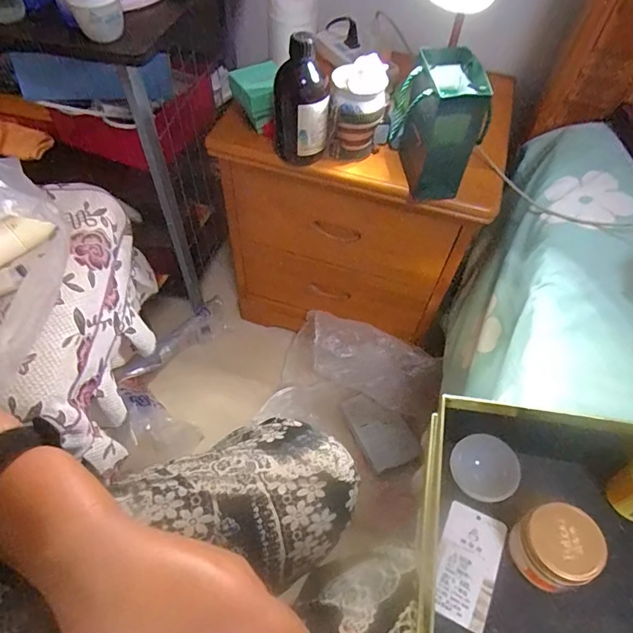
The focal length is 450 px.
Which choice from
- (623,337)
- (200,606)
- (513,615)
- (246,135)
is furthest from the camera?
(246,135)

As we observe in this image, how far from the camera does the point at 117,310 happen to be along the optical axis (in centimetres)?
68.5

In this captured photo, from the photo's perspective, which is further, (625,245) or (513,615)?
(625,245)

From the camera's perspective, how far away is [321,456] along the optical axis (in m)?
0.478

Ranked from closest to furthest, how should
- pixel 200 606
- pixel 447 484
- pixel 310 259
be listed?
1. pixel 200 606
2. pixel 447 484
3. pixel 310 259

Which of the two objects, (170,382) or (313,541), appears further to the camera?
(170,382)

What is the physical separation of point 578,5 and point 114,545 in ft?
2.688

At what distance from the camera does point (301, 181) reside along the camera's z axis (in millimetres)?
690

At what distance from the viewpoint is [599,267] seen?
0.546 meters

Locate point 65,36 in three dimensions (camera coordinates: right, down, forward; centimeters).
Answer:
(-31.3, -35.0, 55.9)

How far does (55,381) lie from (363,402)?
56.4cm

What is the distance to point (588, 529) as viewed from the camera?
0.342m

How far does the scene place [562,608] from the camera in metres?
0.362

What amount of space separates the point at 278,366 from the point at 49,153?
61.4 centimetres

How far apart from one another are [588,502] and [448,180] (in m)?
0.404

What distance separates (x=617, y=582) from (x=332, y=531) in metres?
0.255

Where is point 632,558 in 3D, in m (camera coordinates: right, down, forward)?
(0.268, 0.205, 0.379)

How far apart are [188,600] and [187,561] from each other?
17 mm

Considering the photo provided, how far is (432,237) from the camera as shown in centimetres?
70.1

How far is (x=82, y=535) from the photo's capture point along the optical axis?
0.214 metres

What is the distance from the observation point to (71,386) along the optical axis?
1.818ft

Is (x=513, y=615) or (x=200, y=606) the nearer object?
(x=200, y=606)

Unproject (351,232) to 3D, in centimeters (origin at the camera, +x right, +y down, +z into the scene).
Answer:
(6.1, -14.6, 78.0)
